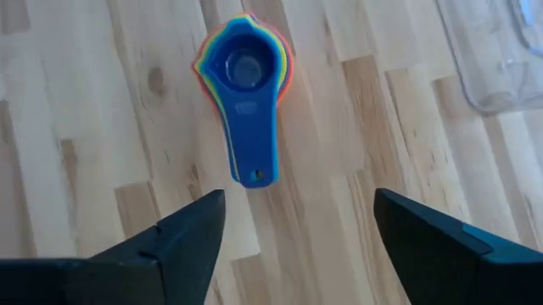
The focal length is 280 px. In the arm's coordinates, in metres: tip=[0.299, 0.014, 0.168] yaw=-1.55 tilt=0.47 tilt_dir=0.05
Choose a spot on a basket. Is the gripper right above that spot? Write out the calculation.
Basket: pixel (501, 59)
Spot straight below the gripper: (289, 189)
Gap right in the image ≈ 0.235 m
Gap up in the image ≈ 0.145 m
Image right, in the arm's axes = (cos(yaw), sin(yaw)) = (cos(-1.55), sin(-1.55)) = (0.021, -1.000)
Image up, in the arm's axes = (-sin(yaw), cos(yaw)) = (1.000, 0.021)
Move = gap right × image right + gap up × image up = 0.235 × (0.021, -1.000) + 0.145 × (1.000, 0.021) = (0.150, -0.232) m
New position = tip + move = (0.299, 0.014) + (0.150, -0.232) = (0.449, -0.218) m
Distance to move = √(0.150² + (-0.232)²) = 0.276 m
Lined up (within 0.02 m)? 0.276 ≥ 0.02, so no
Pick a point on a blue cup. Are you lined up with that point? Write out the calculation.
Blue cup: pixel (243, 63)
Spot straight below the gripper: (289, 189)
Gap right in the image ≈ -0.040 m
Gap up in the image ≈ 0.108 m
Image right, in the arm's axes = (cos(yaw), sin(yaw)) = (cos(-1.55), sin(-1.55)) = (0.021, -1.000)
Image up, in the arm's axes = (-sin(yaw), cos(yaw)) = (1.000, 0.021)
Move = gap right × image right + gap up × image up = -0.040 × (0.021, -1.000) + 0.108 × (1.000, 0.021) = (0.107, 0.042) m
New position = tip + move = (0.299, 0.014) + (0.107, 0.042) = (0.406, 0.056) m
Distance to move = √(0.107² + 0.042²) = 0.115 m
Lined up (within 0.02 m)? 0.115 ≥ 0.02, so no
